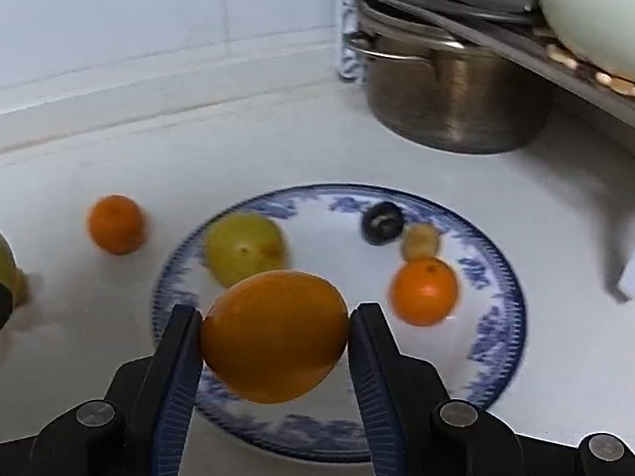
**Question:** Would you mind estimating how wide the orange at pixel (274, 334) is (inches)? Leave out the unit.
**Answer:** 1.3

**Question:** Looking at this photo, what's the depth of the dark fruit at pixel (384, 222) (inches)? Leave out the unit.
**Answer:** 12.8

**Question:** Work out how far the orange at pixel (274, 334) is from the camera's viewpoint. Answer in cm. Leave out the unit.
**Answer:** 10.7

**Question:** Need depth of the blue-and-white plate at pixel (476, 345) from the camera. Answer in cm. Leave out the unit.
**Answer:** 25.2

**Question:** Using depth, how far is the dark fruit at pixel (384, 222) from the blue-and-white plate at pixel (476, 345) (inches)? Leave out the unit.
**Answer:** 4.1

